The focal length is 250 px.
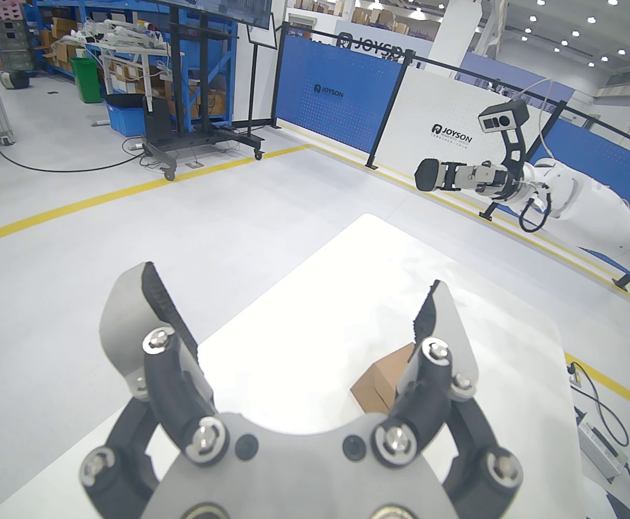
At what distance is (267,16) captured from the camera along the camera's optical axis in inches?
82.73

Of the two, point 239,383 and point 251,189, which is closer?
point 239,383

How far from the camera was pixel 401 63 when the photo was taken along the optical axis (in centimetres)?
260.9

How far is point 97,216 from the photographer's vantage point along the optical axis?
1383mm

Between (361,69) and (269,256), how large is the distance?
2.585 m

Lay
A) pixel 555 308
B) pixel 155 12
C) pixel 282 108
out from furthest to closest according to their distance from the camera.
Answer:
1. pixel 282 108
2. pixel 155 12
3. pixel 555 308

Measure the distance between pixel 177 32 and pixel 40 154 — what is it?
142.4 centimetres

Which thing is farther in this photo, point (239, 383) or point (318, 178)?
point (318, 178)

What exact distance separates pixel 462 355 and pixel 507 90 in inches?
126.43

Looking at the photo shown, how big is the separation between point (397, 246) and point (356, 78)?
9.731ft

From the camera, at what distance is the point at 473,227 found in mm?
2625

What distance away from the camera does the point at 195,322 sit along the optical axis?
104.0cm

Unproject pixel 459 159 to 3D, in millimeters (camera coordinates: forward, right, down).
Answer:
(2693, 1514, -1055)

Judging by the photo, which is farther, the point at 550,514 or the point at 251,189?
the point at 251,189

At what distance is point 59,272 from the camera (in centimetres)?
104.3

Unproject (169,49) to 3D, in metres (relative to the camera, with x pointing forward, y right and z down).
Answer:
(1.913, -1.158, -1.684)

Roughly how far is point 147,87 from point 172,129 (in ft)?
1.169

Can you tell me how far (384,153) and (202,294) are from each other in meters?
2.764

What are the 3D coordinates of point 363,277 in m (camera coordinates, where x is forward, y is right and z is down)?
(0.559, 0.107, 0.040)

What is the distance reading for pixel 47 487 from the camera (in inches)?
7.12

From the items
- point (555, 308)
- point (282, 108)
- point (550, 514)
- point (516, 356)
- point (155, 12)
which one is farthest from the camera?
point (282, 108)

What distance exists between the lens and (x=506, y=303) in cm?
64.4

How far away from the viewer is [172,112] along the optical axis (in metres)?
2.197
